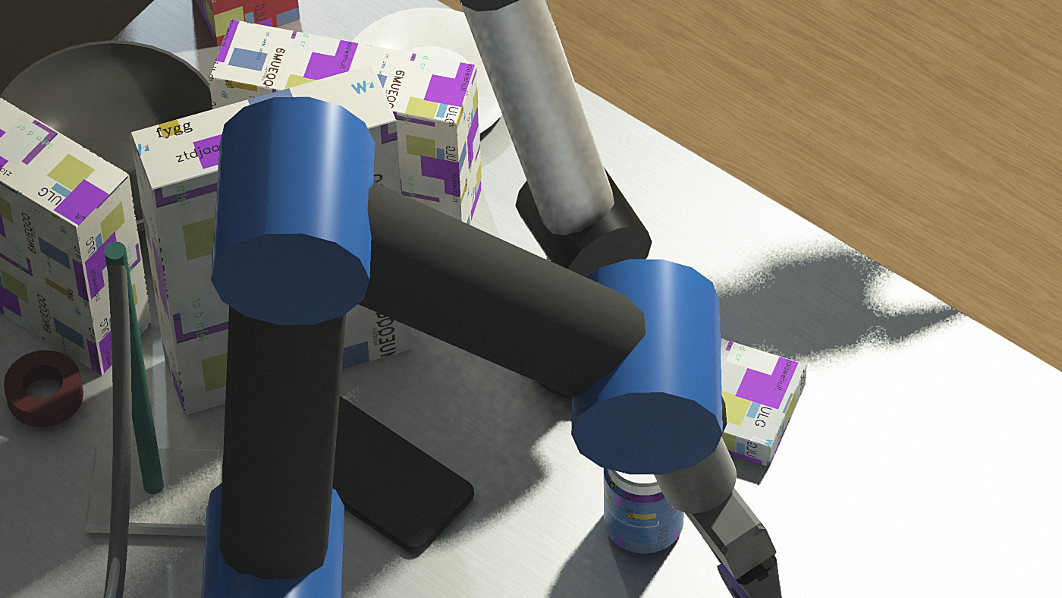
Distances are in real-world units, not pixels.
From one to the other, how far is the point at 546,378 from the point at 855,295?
63.1cm

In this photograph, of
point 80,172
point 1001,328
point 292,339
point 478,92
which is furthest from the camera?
point 1001,328

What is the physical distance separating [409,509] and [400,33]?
18.37 inches

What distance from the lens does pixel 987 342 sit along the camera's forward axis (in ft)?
11.05

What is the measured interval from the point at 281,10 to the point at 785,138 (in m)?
0.85

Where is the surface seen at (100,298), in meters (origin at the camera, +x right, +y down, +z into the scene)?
(-0.331, 0.000, 3.298)

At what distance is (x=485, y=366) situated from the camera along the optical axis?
336.5cm

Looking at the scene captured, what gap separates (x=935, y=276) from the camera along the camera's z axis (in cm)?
416.6

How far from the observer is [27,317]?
3377mm

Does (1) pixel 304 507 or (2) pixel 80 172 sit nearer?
(1) pixel 304 507

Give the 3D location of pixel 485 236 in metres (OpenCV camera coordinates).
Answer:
(-0.029, -0.041, 2.785)

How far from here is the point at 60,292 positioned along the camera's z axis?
330.6cm

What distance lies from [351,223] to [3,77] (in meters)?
1.16

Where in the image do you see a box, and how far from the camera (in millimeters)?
(758,399), 3308 millimeters

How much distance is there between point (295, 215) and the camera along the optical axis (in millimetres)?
2669

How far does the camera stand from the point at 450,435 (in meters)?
3.33

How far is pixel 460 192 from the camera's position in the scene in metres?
3.38

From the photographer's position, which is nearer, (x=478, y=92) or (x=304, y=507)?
(x=304, y=507)
